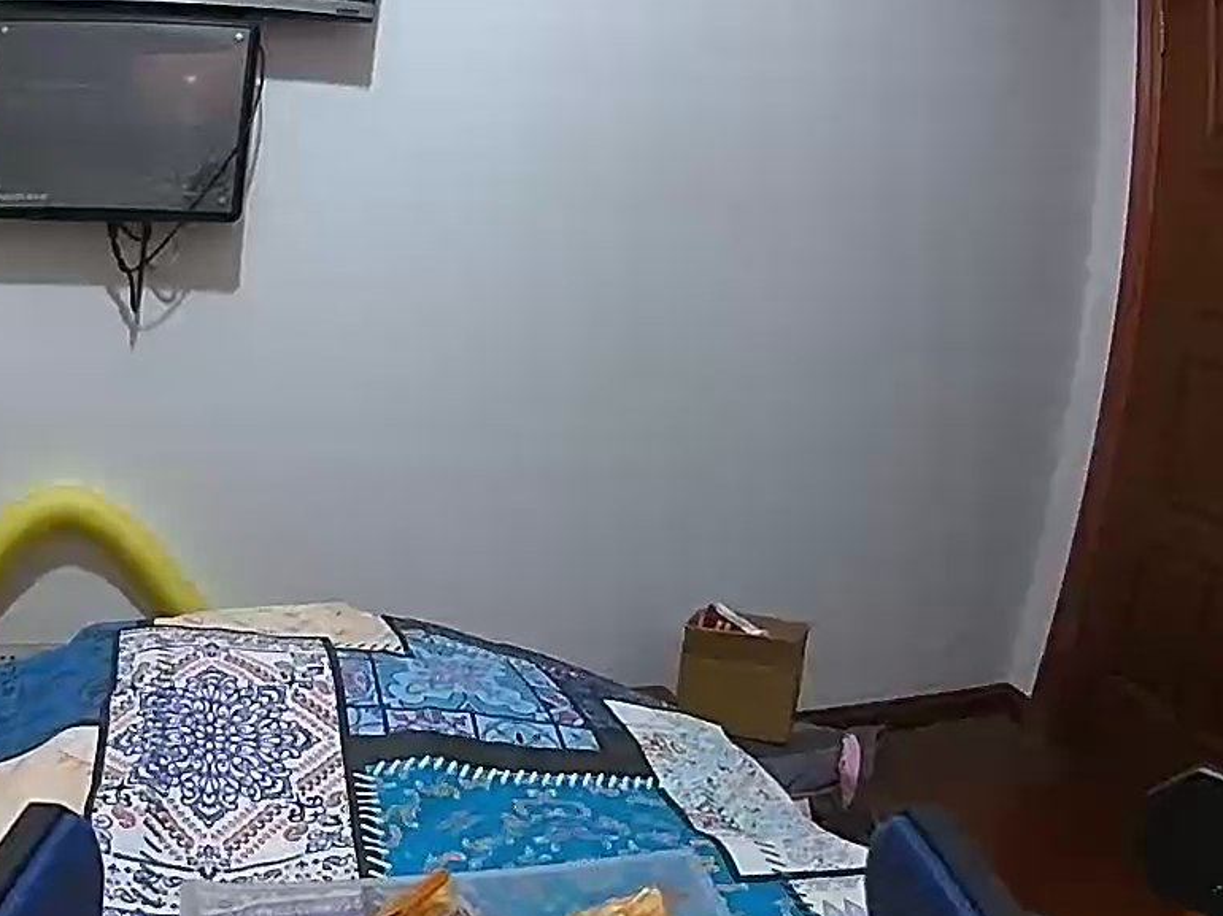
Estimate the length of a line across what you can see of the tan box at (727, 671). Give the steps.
True span ≈ 20.0 cm
Endpoints: (680, 664), (801, 684)
Span in the image = √((801 - 680)² + (684 - 664)²) = 123 px
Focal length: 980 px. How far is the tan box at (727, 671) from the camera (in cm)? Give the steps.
Depth = focal length × true span / span in the image = 980 × 20.0 / 123 = 159.3 cm
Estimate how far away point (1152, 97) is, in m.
1.673
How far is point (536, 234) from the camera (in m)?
1.496
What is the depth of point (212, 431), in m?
1.434
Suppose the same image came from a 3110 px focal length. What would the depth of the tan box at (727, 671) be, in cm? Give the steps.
Depth = focal length × true span / span in the image = 3110 × 20.0 / 123 = 505.7 cm
